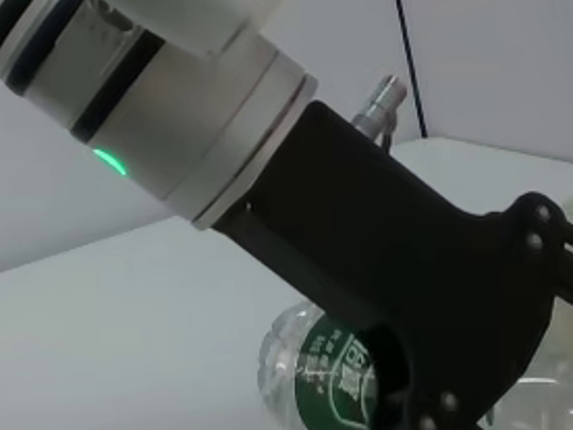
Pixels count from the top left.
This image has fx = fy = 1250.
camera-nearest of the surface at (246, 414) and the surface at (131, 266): The surface at (246, 414).
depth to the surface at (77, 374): 687 mm.
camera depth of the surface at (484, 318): 362 mm.
